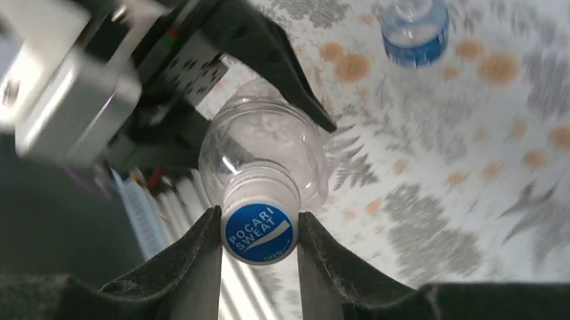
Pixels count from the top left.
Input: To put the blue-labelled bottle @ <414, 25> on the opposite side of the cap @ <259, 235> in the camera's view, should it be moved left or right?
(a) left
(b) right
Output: a
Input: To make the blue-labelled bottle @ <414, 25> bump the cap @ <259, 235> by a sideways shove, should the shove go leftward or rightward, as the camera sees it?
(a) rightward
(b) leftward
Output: b
